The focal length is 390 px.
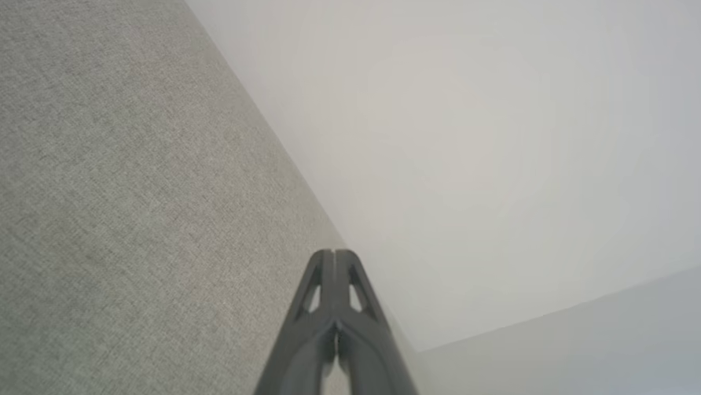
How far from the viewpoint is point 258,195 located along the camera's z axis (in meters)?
0.33

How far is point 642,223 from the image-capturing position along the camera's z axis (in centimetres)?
67.5

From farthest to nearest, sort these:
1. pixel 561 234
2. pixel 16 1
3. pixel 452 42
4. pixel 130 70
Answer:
pixel 561 234 → pixel 452 42 → pixel 130 70 → pixel 16 1

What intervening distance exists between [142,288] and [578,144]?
2.083 feet

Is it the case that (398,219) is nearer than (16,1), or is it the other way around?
(16,1)

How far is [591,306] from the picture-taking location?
31.17 inches

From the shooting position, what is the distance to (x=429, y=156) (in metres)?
0.63

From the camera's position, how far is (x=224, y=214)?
27.1cm

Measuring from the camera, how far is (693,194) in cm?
63.6

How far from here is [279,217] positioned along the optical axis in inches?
13.53

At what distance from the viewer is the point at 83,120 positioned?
7.88 inches

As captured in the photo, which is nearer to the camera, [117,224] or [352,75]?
[117,224]

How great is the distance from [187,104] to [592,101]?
55.6cm

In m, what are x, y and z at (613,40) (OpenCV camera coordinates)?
(0.351, -0.210, 0.508)

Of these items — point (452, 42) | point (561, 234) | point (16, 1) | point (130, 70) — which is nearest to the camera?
point (16, 1)

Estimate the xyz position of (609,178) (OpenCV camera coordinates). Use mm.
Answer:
(426, -32, 632)

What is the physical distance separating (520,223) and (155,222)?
63.4 cm

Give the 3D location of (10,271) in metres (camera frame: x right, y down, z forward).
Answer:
(-0.133, 0.029, 0.142)

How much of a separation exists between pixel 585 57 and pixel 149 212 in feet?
1.89

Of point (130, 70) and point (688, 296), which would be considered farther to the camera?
point (688, 296)

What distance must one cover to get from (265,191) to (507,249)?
547mm

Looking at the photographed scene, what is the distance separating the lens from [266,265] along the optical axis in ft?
0.96

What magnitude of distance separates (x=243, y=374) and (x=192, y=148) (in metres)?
0.16
